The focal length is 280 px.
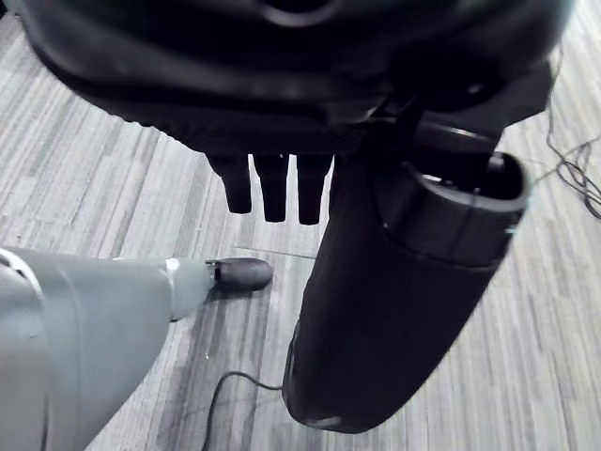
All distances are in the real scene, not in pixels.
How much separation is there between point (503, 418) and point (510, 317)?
233 mm

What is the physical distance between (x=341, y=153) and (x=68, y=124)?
0.998 meters

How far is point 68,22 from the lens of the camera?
38 mm

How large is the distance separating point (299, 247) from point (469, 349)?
1.542 feet

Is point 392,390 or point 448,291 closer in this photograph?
point 448,291

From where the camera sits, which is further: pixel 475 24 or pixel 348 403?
pixel 348 403

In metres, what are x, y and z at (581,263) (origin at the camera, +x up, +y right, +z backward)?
(-0.079, 0.781, -0.812)

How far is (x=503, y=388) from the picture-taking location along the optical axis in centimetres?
63.2

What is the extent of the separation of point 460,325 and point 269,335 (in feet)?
1.942

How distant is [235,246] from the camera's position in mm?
693

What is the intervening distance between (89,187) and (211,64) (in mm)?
846

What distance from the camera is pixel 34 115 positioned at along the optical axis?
75.2cm

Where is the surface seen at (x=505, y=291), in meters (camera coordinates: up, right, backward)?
(-0.145, 0.503, -0.736)

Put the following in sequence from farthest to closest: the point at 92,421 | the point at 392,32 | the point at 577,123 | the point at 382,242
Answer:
the point at 577,123 → the point at 92,421 → the point at 382,242 → the point at 392,32

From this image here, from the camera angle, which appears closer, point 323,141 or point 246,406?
point 323,141

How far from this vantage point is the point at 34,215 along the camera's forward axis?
64.1 centimetres

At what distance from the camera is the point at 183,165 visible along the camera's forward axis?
0.762 meters

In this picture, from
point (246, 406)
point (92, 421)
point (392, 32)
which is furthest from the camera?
point (246, 406)

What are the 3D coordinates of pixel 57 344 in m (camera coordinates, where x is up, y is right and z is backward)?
(-0.069, -0.164, -0.179)

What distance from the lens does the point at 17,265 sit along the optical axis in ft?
0.588

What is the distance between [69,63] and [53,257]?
0.783 ft

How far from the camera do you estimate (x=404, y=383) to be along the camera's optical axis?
8.7 centimetres

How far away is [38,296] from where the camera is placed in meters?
0.178
